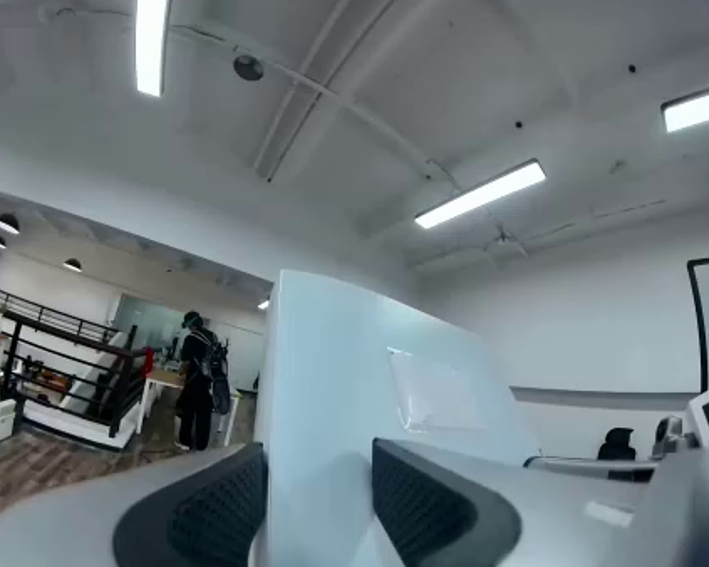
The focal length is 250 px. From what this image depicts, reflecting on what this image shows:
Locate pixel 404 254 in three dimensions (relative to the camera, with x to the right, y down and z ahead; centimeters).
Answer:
(84.6, -50.2, 429.9)

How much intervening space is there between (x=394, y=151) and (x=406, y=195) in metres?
0.66

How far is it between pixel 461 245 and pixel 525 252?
0.89 meters

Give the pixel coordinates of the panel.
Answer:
(361, 366)

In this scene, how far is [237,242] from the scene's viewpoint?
274.1cm

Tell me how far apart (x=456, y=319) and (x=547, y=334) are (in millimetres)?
1288

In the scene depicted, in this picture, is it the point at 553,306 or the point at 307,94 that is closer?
the point at 307,94

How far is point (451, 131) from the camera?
2306 millimetres

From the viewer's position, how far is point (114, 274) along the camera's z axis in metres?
5.54

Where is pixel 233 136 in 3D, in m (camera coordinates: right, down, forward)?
(-1.385, -1.814, 2.687)

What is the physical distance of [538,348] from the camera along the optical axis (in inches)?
103.70

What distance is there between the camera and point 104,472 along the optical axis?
1.08 m

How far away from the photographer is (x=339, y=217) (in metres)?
3.68

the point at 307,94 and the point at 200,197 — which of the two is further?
the point at 200,197

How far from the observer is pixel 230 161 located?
2.87 m

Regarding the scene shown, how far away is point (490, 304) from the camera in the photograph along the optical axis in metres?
3.35

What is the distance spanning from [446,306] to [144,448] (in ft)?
14.44

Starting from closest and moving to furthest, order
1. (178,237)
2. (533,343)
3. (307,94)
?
(307,94) → (178,237) → (533,343)
